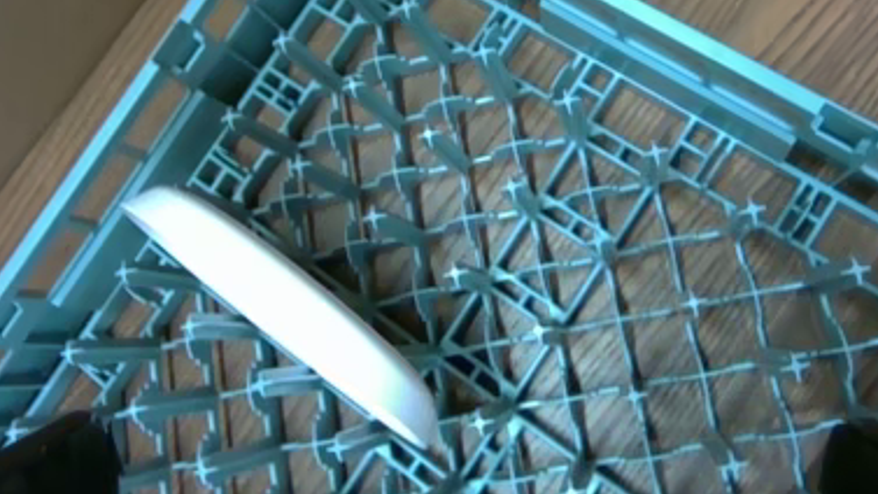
**Question:** Relative to my fingertips, how far to the side is the teal plastic tray at [674, 271]? No need to be exact. Write numbers in words.
**Answer:** right twelve centimetres

**Question:** Distance from the jaw tips to the teal plastic tray at [674, 271] along the approach axis? No need to be exact. Write numbers in words.
**Answer:** thirty-one centimetres

